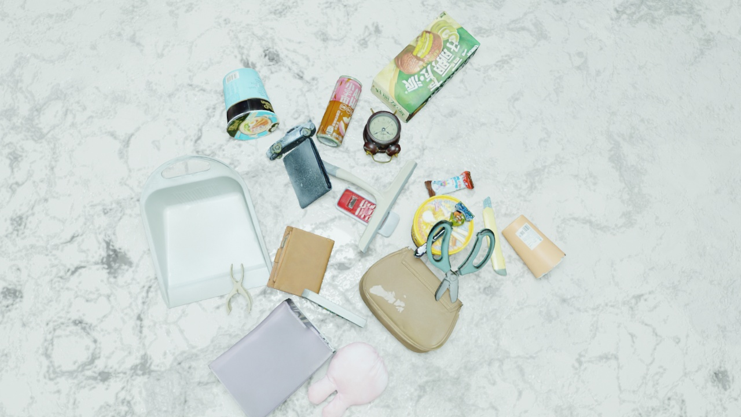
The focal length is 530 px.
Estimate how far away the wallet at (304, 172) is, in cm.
109.5
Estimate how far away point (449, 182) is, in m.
1.133
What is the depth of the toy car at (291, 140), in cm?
111.9
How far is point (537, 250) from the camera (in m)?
1.074
